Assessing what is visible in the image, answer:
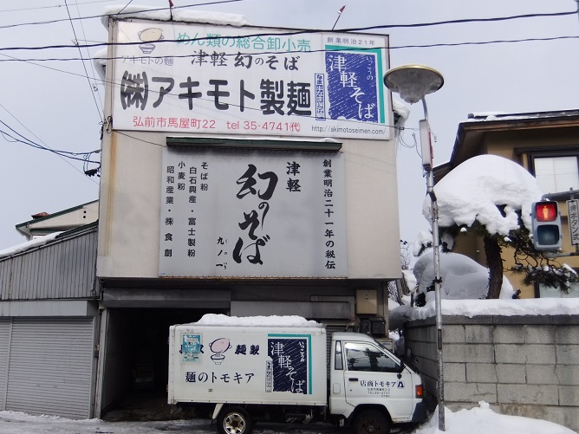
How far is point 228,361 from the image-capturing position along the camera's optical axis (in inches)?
410

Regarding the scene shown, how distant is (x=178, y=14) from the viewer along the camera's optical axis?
46.0 ft

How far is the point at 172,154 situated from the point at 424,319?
23.5 ft

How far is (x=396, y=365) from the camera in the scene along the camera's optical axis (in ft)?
34.5

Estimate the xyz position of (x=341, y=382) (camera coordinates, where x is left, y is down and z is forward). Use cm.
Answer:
(-103, 326, 1038)

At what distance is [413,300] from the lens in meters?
15.2

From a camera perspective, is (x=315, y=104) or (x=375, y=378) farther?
(x=315, y=104)

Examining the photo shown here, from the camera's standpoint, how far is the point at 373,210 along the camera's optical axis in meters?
13.4

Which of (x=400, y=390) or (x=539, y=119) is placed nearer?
(x=400, y=390)

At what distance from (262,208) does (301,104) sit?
297 cm

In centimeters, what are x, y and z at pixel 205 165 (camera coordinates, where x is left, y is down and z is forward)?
(209, -128, 1306)

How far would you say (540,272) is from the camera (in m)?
11.9

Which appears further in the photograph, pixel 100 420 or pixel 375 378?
pixel 100 420

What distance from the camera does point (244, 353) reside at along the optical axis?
34.2 feet

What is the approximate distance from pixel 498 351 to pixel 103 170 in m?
9.81

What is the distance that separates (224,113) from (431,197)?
5.98 meters

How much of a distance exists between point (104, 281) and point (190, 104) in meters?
5.00

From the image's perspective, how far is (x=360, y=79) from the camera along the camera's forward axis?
14.0m

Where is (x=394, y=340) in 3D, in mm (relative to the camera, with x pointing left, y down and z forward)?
(-3254, 3808, 16355)

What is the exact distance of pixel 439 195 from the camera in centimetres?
1139

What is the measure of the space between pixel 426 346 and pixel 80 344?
8.61 metres
